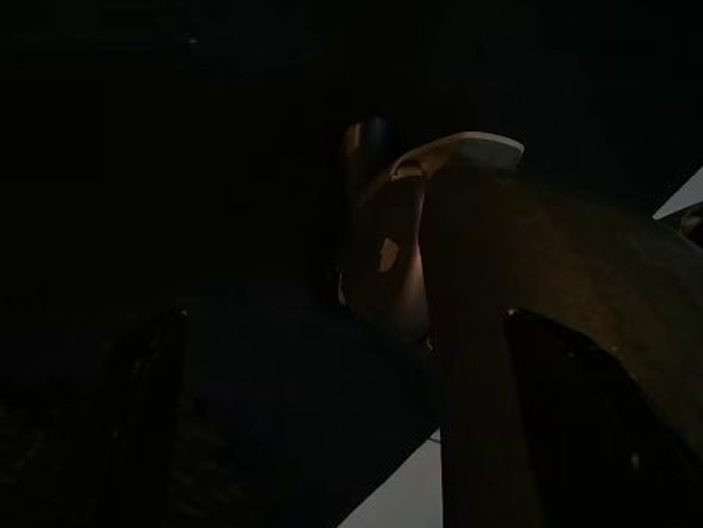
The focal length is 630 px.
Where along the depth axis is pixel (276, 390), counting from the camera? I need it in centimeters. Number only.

61.5

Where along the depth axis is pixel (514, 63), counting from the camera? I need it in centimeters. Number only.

59.1

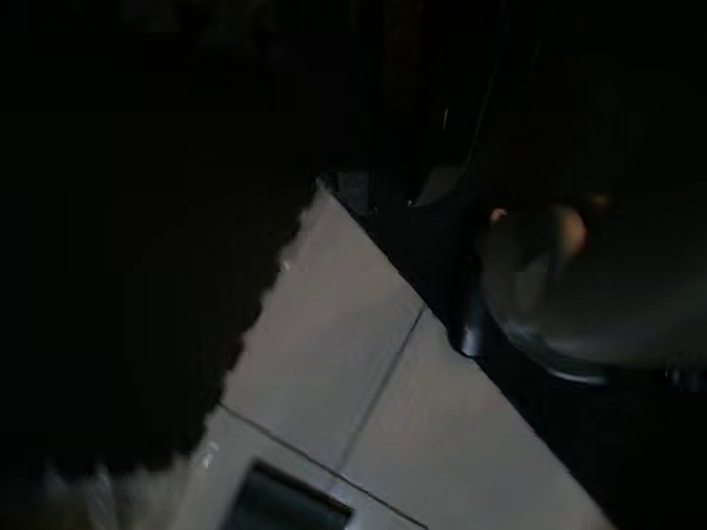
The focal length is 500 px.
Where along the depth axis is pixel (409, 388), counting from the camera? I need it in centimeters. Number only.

59.5

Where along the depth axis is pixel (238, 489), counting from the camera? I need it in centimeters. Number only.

58.7

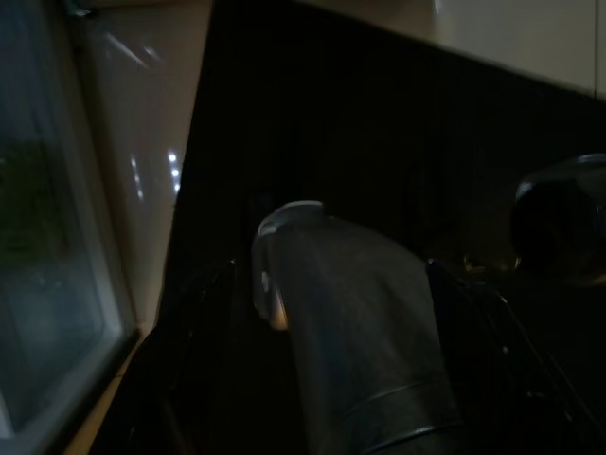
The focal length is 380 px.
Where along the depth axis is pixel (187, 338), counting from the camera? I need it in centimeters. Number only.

7.5

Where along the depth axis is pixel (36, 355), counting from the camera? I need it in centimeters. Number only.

36.4

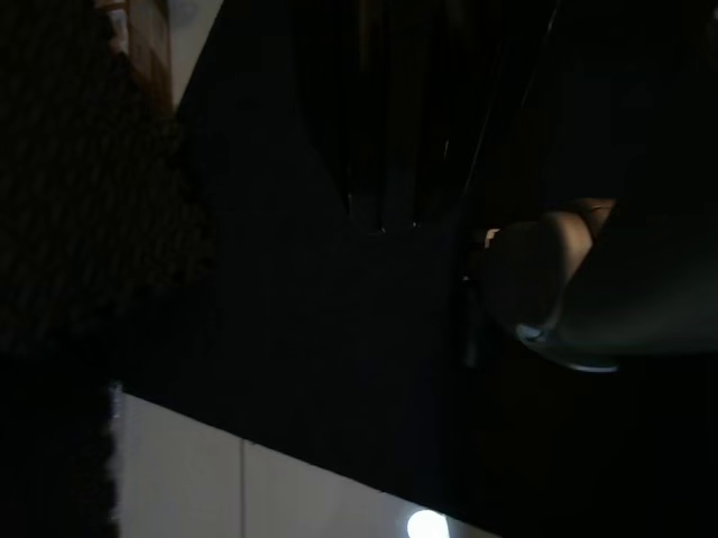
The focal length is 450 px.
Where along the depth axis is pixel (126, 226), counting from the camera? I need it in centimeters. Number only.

52.6

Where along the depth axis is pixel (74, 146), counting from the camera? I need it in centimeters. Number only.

47.7

